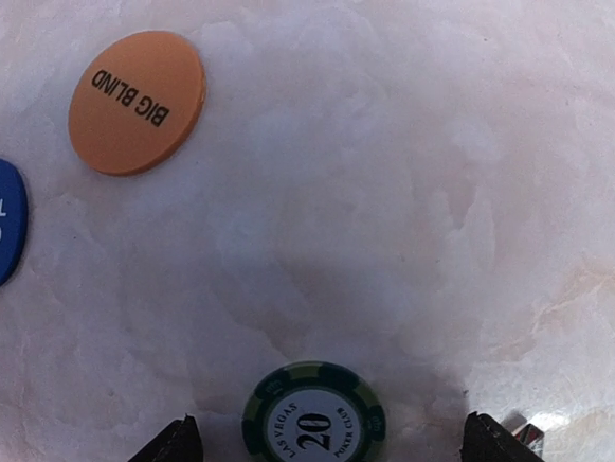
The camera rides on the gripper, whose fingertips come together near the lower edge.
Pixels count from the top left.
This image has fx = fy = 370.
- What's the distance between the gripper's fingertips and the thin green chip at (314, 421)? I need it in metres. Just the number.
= 0.007
